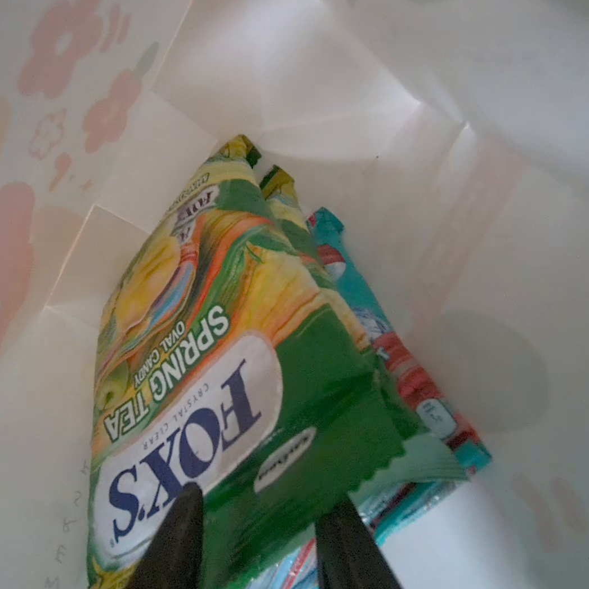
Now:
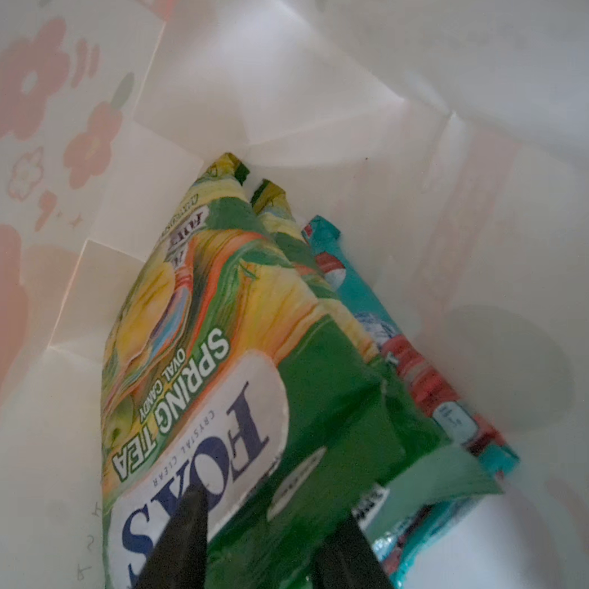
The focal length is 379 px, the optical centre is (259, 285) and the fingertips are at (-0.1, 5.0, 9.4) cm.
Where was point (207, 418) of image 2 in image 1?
[201, 390]
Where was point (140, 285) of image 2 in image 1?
[144, 255]
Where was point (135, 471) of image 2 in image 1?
[126, 433]
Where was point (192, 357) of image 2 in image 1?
[191, 331]
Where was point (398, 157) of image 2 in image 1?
[407, 159]
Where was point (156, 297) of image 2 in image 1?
[159, 269]
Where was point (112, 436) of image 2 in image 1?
[105, 399]
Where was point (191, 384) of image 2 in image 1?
[188, 357]
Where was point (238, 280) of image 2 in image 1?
[243, 261]
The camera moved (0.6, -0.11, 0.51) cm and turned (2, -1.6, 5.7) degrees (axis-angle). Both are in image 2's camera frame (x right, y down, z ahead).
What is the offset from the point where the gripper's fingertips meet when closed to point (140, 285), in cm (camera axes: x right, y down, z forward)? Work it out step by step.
In image 1: (144, 255)
Lens distortion: small
With the camera's turn undone = (144, 255) rotated by (-2, 1.6, -5.7) degrees = (154, 279)
Disparity in x = 154 − 140 = 14 px
Pixels from centre = 154 − 259 = -105 px
Depth = (focal length × move right − pixels from centre × move ahead) ÷ disparity = (379 × 0.6 − (-105) × 0.51) ÷ 14 = (227.4 − (-53.55)) ÷ 14 = 280.95 ÷ 14 = 20.1 cm
Right of the camera = (x − centre x) × depth ÷ focal length = (140 − 259) × 20.1 ÷ 379 = -6.3 cm
Down from the camera = (y − centre y) × depth ÷ focal length = (285 − 285) × 20.1 ÷ 379 = 0.0 cm
From the fingertips = (right, down, depth) − fingertips = (-6.3, 0.0, 20.1) − (-0.1, 5.0, 9.4) = (-6.2, -5.0, 10.7) cm
Between the fingers? no
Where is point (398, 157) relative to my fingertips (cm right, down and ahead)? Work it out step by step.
In image 1: (407, 159)
Lens distortion: small
With the camera's turn undone = (407, 159) rotated by (-2, 1.6, -5.7) degrees = (405, 158)
Disparity in x = 405 − 398 = 7 px, too small to triangulate
Depth ≈ 17.9 cm
Right of the camera ≈ 6.6 cm
Down from the camera ≈ -5.7 cm
From the fingertips = (right, down, depth) − fingertips = (6.6, -5.7, 17.9) − (-0.1, 5.0, 9.4) = (6.7, -10.7, 8.5) cm
Between the fingers? no
